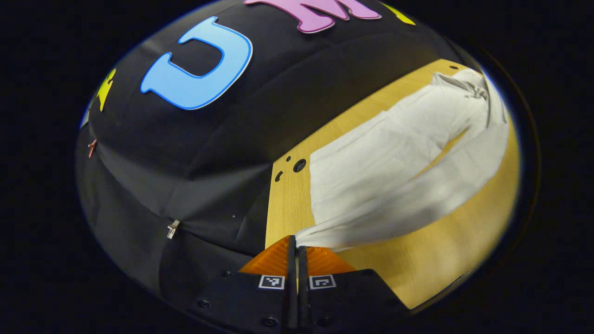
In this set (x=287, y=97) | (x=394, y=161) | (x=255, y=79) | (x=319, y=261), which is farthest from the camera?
(x=287, y=97)

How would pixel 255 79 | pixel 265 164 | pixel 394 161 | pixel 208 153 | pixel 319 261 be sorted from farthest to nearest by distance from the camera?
pixel 265 164, pixel 208 153, pixel 255 79, pixel 394 161, pixel 319 261

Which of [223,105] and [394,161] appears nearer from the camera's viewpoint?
[394,161]

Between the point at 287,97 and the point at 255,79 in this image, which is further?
the point at 287,97

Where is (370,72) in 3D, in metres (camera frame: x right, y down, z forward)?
(0.223, -0.339, 0.318)

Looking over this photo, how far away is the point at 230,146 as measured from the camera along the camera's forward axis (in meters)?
0.464

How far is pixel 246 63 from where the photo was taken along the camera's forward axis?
25.2cm

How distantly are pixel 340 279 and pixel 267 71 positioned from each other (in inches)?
16.83

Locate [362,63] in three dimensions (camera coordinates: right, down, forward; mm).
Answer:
(191, -350, 293)

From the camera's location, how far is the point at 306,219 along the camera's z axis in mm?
319

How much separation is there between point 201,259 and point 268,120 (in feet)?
2.158

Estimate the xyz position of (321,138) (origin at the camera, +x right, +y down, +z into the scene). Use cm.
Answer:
(8.0, -11.3, 46.5)

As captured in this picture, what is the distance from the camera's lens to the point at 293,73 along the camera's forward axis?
0.307 metres

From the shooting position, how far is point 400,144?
24.1cm

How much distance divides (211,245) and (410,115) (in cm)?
81.6

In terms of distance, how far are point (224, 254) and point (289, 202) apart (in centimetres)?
42.2

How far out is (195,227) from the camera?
1.515 feet

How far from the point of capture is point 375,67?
0.990 feet

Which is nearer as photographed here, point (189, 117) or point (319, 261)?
point (319, 261)

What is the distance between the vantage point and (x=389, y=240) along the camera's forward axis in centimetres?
17.1

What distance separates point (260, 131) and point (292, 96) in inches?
6.29

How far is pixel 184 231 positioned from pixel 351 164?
2.133ft

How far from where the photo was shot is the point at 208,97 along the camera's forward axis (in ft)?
0.963
